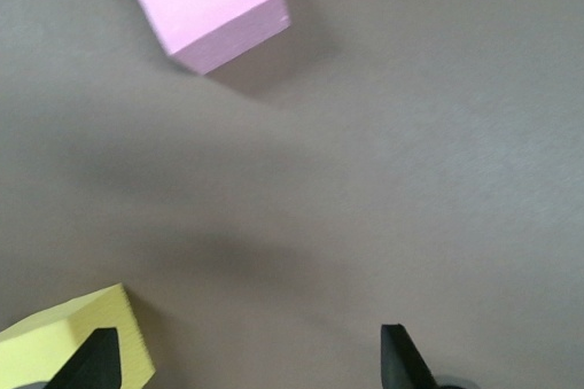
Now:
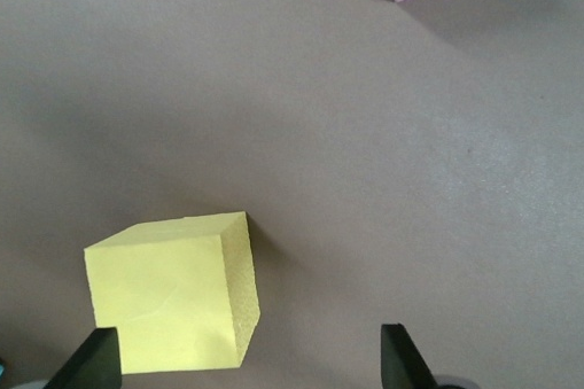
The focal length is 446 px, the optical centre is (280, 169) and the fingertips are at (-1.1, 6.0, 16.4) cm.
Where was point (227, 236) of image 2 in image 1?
[82, 316]
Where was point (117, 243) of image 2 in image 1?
out of view
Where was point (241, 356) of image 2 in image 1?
out of view
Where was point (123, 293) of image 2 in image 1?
out of view
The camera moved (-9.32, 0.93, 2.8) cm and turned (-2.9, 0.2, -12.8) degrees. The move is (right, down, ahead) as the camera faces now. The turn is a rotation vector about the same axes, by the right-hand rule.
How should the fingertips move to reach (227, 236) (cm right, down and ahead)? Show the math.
Match in image 1: (82, 316)
Lens distortion: small
With the camera's turn undone = (82, 316) rotated by (2.9, -0.2, 12.8) degrees = (58, 245)
Parallax in x = 58 - 227 = -169 px
Pixels from centre = 58 - 280 = -222 px
Depth = (focal length × move right - pixels from centre × move ahead) / parallax = (446 × (-9.32) - (-222) × 2.8) / (-169) = (-4156.72 - (-621.6)) / (-169) = -3535.12 / (-169) = 20.9 cm
Right of the camera = (x - centre x) × depth / focal length = (227 - 280) × 20.9 / 446 = -2.5 cm
Down from the camera = (y - centre y) × depth / focal length = (236 - 169) × 20.9 / 446 = 3.1 cm
Offset = (right, down, depth) - fingertips = (-2.5, 3.1, 20.9) - (-1.1, 6.0, 16.4) = (-1.4, -2.9, 4.5) cm
Between the fingers? no
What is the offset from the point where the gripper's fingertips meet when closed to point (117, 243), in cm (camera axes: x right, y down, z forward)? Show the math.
Match in image 1: out of view, so can't triangulate
Estimated depth ≈ 20.4 cm
Right of the camera = (x - centre x) × depth / focal length = (117 - 280) × 20.4 / 446 = -7.5 cm
Down from the camera = (y - centre y) × depth / focal length = (243 - 169) × 20.4 / 446 = 3.4 cm
Offset = (right, down, depth) - fingertips = (-7.5, 3.4, 20.4) - (-1.1, 6.0, 16.4) = (-6.4, -2.6, 4.0) cm
Between the fingers? no
